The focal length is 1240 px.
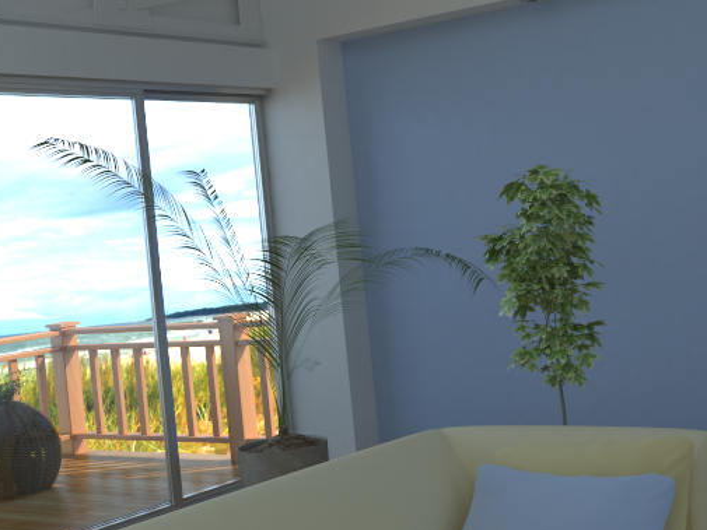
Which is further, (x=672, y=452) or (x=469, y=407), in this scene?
(x=469, y=407)

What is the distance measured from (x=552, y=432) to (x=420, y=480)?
0.38m

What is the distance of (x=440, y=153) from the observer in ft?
19.9

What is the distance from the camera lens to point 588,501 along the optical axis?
2.90 metres

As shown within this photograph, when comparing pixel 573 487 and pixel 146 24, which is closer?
pixel 573 487

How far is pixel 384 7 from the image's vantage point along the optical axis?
5968mm

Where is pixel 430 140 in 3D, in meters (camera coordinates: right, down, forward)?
(0.38, -0.62, 6.11)

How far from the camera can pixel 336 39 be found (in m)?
6.29

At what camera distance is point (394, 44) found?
6195 mm

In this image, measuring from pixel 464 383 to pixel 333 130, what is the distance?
144cm

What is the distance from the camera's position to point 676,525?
286cm

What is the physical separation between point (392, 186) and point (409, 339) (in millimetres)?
776

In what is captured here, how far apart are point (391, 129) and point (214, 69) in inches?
36.3

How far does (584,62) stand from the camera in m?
5.56

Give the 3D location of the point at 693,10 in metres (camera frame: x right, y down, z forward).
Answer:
(1.46, -1.09, 5.23)

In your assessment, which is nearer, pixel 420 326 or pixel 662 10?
pixel 662 10

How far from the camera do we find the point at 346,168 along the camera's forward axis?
6372 millimetres

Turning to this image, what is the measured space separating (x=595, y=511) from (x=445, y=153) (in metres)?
3.39

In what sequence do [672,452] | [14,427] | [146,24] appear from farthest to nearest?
1. [146,24]
2. [14,427]
3. [672,452]

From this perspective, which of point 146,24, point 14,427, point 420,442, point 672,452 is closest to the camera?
point 672,452

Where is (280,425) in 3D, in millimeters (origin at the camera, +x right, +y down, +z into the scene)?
(-301, 670, 5219)

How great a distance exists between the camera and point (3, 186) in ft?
17.0

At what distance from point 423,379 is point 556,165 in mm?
1315
